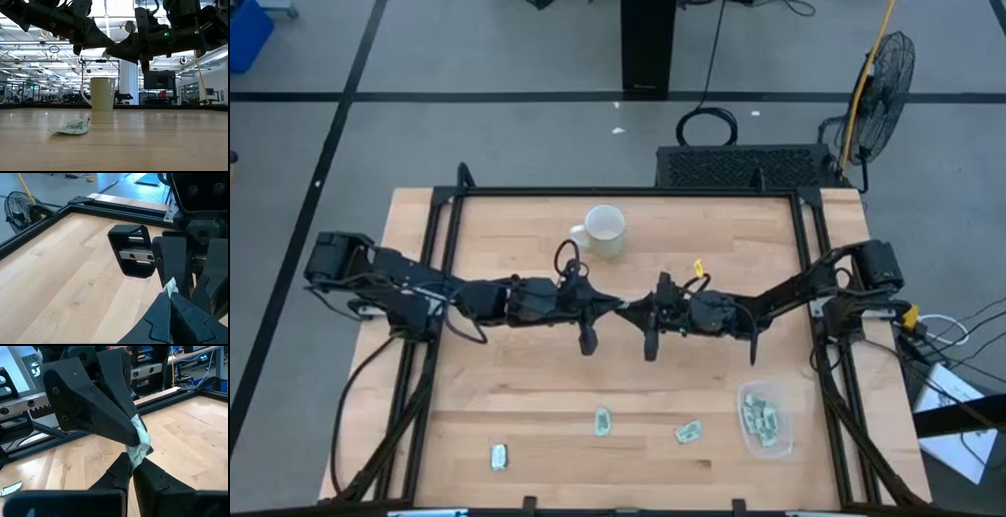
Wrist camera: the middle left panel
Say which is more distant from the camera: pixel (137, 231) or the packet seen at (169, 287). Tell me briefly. Pixel (137, 231) is the farther one.
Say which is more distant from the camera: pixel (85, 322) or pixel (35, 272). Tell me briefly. Pixel (35, 272) is the farther one.
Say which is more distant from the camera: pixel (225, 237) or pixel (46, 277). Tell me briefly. Pixel (46, 277) is the farther one.
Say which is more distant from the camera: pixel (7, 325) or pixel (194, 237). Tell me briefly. Pixel (7, 325) is the farther one.
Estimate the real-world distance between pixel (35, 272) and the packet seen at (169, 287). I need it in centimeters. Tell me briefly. I get 36.1 centimetres.
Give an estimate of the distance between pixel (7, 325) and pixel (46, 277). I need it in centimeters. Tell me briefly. Just about 10.9 centimetres.
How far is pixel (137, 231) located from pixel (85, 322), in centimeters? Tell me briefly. I'd say 19.2 centimetres.
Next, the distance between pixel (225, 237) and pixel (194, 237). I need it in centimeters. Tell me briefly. About 2.4 centimetres apart.
